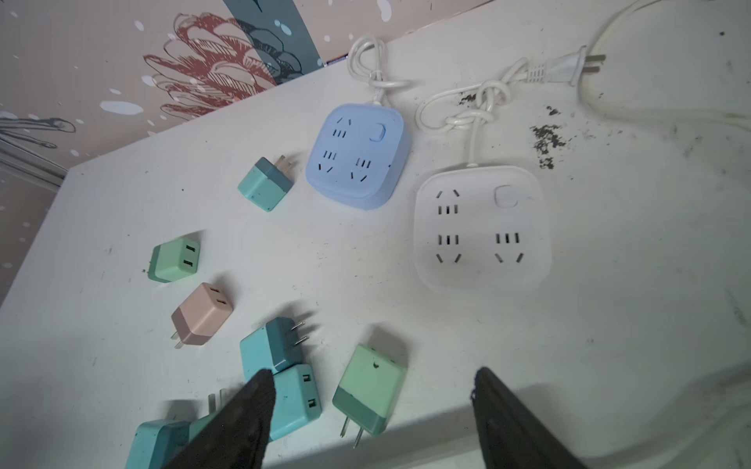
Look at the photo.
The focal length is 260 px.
If the pink plug near (202, 313) and the white square socket near (481, 227) were both pushed leftward across the camera's view, which of the white square socket near (481, 227) or the pink plug near (202, 313) would be in the lead? -> the pink plug
Trimming one side off the image so that the pink plug near (202, 313) is cut out, which side goes, the right or left? -> left
Which is nearer the right edge of the frame, the blue square socket near (357, 156) or the white square socket near (481, 227)? -> the white square socket
If the items were numbered upward starting from the bottom of the picture, which of the pink plug near (202, 313) or the white square socket near (481, 227) gets the smaller number? -> the pink plug
